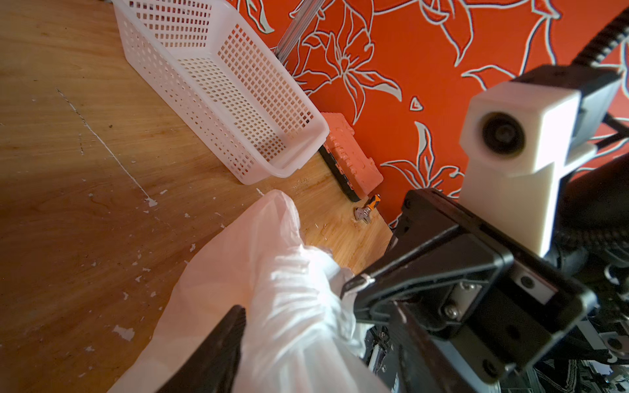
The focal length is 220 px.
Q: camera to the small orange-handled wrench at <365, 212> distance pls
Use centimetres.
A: about 63.3 centimetres
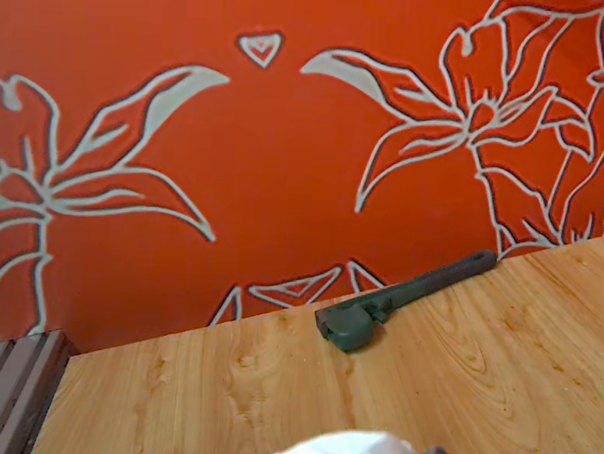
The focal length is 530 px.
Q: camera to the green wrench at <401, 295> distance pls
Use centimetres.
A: about 57.3 centimetres
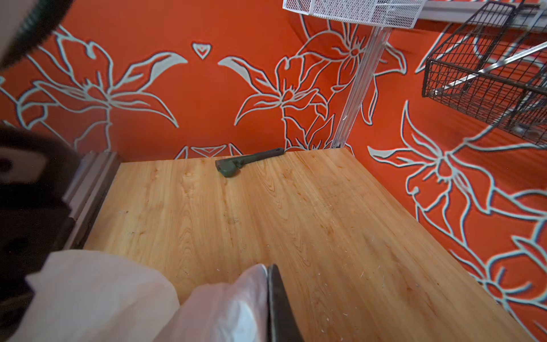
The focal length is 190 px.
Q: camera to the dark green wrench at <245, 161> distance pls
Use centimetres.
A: about 56.5 centimetres
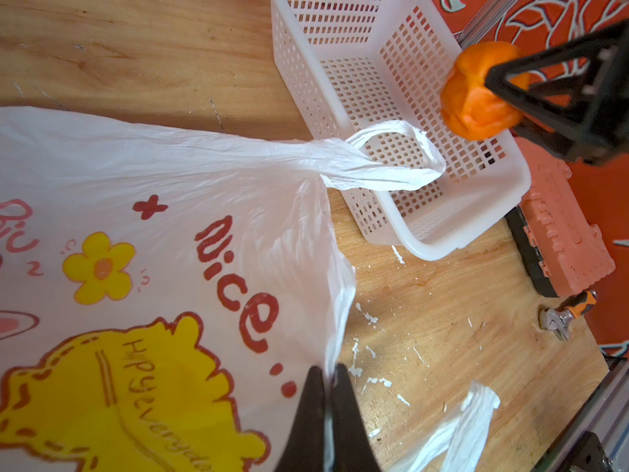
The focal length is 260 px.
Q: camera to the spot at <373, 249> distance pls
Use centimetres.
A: about 33.7 centimetres
